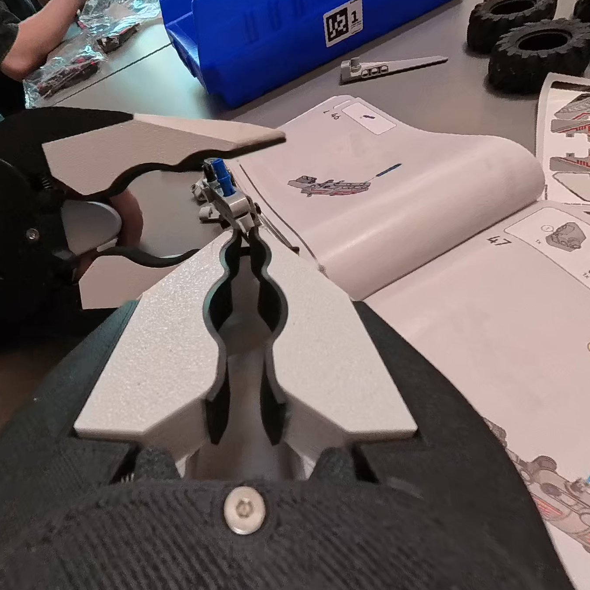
Please tell me the depth of the loose grey beam at (x=388, y=65) as seen from the camera.

0.313 metres.

In terms of distance to the camera, which is greater: the open instruction booklet at (x=429, y=207) or the grey lego assembly at (x=227, y=201)?

The open instruction booklet.

Out of the blue pin at (x=221, y=172) and the desk at (x=325, y=76), which one is the farther away?

The desk.

How far into the scene is pixel (x=240, y=392), counting from the camera?

0.180 metres.

Who's closer to the camera, pixel (x=500, y=345) or pixel (x=546, y=134)?

Pixel (x=500, y=345).

Estimate the camera's range to pixel (x=393, y=519).

0.055 metres.

In this picture, how far from the camera is pixel (x=57, y=350)?

0.223 metres.

